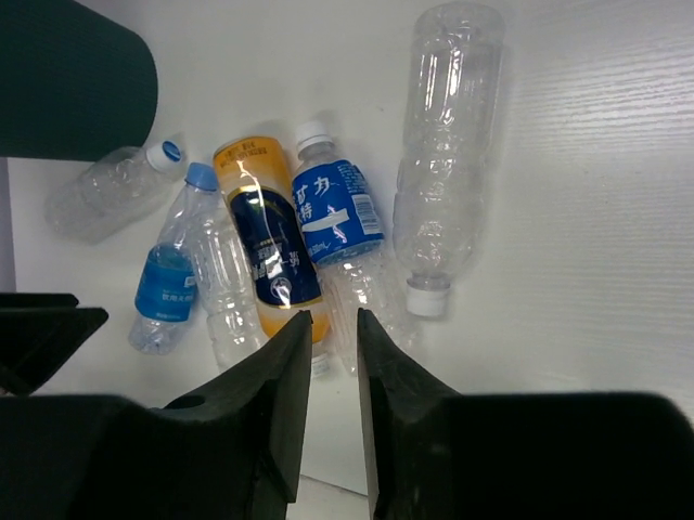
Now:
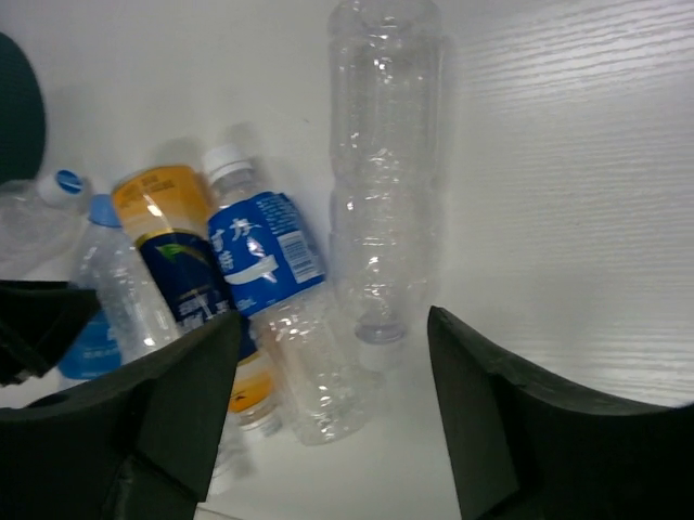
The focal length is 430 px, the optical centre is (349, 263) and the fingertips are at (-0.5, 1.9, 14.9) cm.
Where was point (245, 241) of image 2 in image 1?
[325, 195]
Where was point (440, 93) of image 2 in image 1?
[498, 91]
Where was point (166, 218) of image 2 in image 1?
[256, 178]
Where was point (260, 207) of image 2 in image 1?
[340, 170]
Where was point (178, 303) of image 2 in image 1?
[257, 249]
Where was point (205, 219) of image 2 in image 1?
[290, 179]
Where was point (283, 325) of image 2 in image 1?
[347, 270]
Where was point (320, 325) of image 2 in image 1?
[378, 273]
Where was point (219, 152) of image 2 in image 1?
[308, 126]
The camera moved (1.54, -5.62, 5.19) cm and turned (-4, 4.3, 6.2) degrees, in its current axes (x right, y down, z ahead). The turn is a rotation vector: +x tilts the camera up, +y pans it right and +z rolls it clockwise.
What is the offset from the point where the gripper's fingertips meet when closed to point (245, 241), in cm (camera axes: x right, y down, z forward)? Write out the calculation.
In image 1: (325, 195)
Lens distortion: small
Without the rotation = (325, 195) rotated by (4, -4.3, -6.2) degrees = (283, 168)
Shift in y = 168 - 241 = -73 px
Pixels from centre = 168 - 263 = -95 px
Depth = (focal length * move down - pixels from centre * move ahead) / shift = (430 * (-5.62) - (-95) * 5.19) / (-73) = (-2416.6 - (-493.05)) / (-73) = -1923.55 / (-73) = 26.3 cm
Right of the camera = (x - centre x) * depth / focal length = (245 - 349) * 26.3 / 430 = -6.4 cm
Down from the camera = (y - centre y) * depth / focal length = (241 - 263) * 26.3 / 430 = -1.3 cm
Offset = (right, down, depth) - fingertips = (-6.4, -1.3, 26.3) - (-0.5, 1.9, 14.9) = (-5.9, -3.2, 11.4) cm
Would the fingertips close on that exact spot? no
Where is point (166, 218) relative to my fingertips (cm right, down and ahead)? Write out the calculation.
In image 1: (256, 178)
Lens distortion: small
Without the rotation = (256, 178) rotated by (4, -4.3, -6.2) degrees = (209, 157)
Shift in y = 157 - 218 = -61 px
Pixels from centre = 157 - 263 = -106 px
Depth = (focal length * move down - pixels from centre * move ahead) / shift = (430 * (-5.62) - (-106) * 5.19) / (-61) = (-2416.6 - (-550.14)) / (-61) = -1866.46 / (-61) = 30.6 cm
Right of the camera = (x - centre x) * depth / focal length = (166 - 349) * 30.6 / 430 = -13.0 cm
Down from the camera = (y - centre y) * depth / focal length = (218 - 263) * 30.6 / 430 = -3.2 cm
Offset = (right, down, depth) - fingertips = (-13.0, -3.2, 30.6) - (-0.5, 1.9, 14.9) = (-12.5, -5.1, 15.7) cm
Would the fingertips close on that exact spot? no
